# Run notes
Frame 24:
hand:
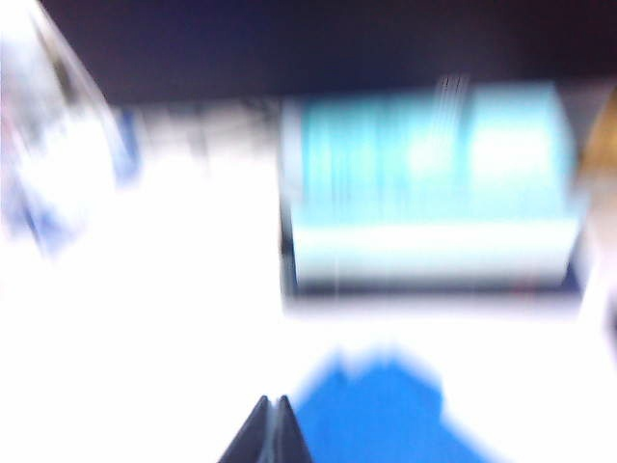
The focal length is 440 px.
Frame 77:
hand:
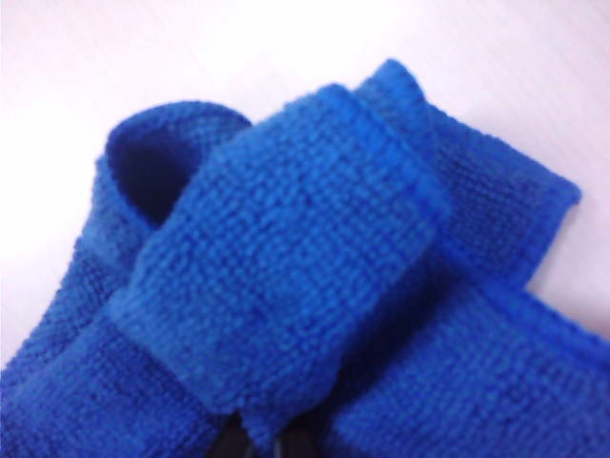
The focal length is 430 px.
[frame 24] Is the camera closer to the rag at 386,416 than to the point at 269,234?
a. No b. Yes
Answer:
b
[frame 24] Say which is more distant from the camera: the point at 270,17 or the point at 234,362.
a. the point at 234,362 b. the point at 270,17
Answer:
a
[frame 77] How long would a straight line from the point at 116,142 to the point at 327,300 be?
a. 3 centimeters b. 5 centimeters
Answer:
b
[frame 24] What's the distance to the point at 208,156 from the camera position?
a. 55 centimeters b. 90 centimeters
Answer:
a
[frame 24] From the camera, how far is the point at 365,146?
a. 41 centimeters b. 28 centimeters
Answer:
a
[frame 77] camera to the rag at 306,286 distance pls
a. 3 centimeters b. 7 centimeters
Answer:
b
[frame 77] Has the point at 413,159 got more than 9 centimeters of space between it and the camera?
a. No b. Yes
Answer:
a
